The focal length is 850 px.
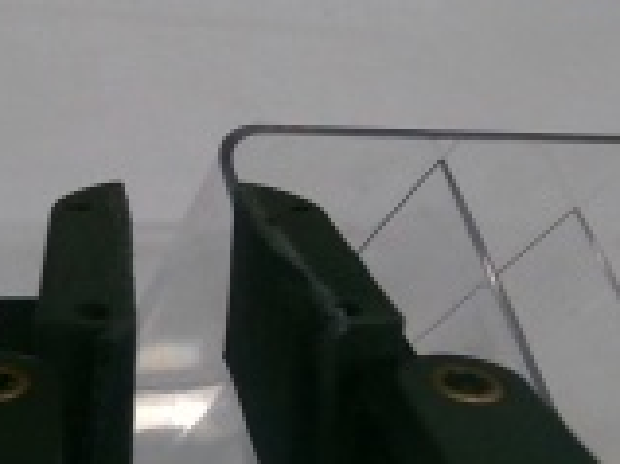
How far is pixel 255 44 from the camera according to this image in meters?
0.300

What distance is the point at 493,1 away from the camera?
1.207ft

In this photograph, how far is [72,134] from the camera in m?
0.247

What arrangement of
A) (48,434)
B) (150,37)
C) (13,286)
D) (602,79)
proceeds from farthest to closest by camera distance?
1. (602,79)
2. (150,37)
3. (13,286)
4. (48,434)

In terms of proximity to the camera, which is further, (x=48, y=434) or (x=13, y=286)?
(x=13, y=286)

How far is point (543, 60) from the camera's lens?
35.8 centimetres

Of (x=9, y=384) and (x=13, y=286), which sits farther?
(x=13, y=286)

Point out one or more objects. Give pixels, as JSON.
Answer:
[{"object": "clear box", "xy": [543, 309]}]

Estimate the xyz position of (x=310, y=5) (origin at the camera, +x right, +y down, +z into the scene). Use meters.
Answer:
(-0.002, -0.084, 0.323)

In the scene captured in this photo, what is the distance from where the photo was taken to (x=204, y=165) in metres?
0.263

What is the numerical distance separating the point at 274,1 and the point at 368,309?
0.810ft

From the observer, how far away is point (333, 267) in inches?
3.80

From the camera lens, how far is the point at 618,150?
18.0 centimetres

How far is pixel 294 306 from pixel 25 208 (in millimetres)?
154

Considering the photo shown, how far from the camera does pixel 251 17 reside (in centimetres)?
30.7

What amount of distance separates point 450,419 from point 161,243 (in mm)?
175

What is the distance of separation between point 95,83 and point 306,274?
0.188 metres

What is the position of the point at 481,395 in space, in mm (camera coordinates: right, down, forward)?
(14, 14, 79)
